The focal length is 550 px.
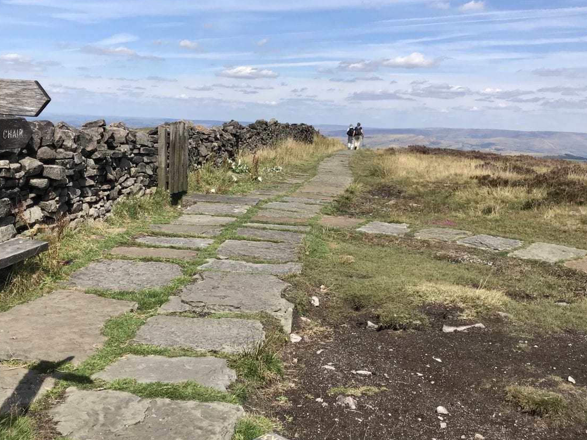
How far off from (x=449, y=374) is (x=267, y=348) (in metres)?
1.34

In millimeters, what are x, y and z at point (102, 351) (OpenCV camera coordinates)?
(-1387, 956, 3978)

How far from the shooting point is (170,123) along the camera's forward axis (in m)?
9.95

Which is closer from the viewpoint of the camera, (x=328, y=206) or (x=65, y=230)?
(x=65, y=230)

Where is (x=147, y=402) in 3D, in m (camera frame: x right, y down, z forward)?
(-0.87, 1.09, 3.28)

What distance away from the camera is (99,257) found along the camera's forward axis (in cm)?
641

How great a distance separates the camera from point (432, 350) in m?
4.45

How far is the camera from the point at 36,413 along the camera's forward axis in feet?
10.0

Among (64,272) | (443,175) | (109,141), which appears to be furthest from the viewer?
(443,175)

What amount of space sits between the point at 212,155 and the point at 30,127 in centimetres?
1075

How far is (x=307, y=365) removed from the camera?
4139 mm

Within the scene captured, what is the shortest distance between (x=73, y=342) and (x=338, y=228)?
18.2ft

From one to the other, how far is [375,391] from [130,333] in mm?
1948

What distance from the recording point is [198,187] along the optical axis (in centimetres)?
1133

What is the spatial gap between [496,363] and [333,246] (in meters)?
3.78

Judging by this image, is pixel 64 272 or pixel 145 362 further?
pixel 64 272

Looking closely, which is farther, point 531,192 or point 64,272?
point 531,192

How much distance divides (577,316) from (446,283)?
1266 millimetres

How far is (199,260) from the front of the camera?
6.53m

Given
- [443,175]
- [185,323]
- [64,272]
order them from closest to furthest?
[185,323] < [64,272] < [443,175]

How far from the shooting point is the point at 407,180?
47.4ft

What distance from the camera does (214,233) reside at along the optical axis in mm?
7989

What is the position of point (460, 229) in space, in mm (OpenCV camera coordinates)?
(2871, 162, 9542)
